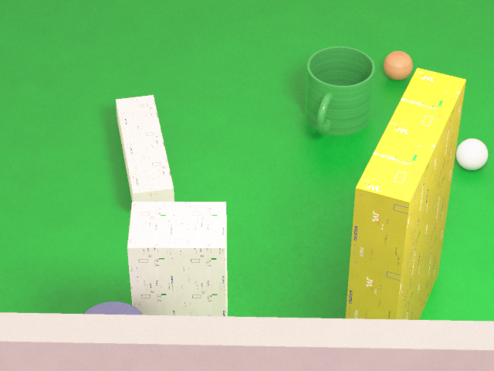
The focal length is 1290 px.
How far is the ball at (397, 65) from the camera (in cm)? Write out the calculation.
True span ≈ 3.8 cm
Opposite edges: (388, 55), (407, 75)
Span in the image = √((407 − 388)² + (75 − 55)²) = 28 px
Distance = focal length × true span ÷ span in the image = 1290 × 3.8 ÷ 28 = 175.1 cm
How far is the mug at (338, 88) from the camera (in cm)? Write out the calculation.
True span ≈ 11.8 cm
Opposite edges: (335, 134), (342, 46)
Span in the image = √((342 − 335)² + (134 − 46)²) = 88 px
Distance = focal length × true span ÷ span in the image = 1290 × 11.8 ÷ 88 = 173.0 cm
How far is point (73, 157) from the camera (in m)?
1.663
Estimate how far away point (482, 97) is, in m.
1.756
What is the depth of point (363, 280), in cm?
127.1
